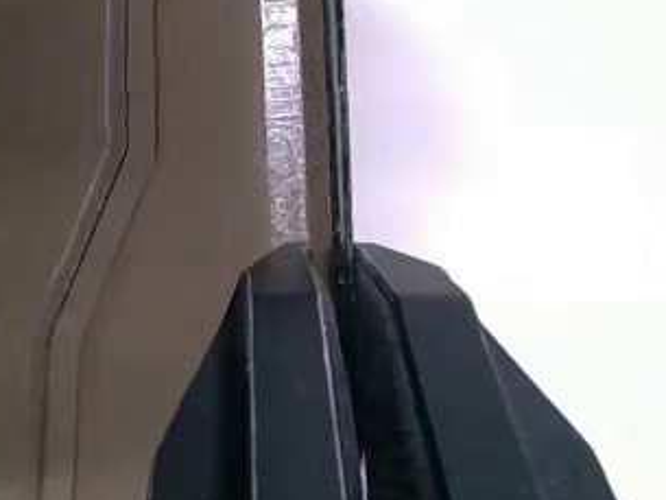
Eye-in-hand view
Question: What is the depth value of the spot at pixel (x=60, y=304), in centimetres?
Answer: Roughly 10.2 centimetres from the viewpoint.

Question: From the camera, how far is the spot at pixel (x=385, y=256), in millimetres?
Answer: It's about 89 millimetres away.

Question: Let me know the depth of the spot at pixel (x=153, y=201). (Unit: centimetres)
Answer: Maybe 10.9 centimetres.

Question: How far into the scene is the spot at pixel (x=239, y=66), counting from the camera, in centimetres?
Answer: About 11.6 centimetres from the camera.

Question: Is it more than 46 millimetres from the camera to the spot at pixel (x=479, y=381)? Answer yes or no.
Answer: yes

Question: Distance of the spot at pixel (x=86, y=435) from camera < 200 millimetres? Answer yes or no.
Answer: yes

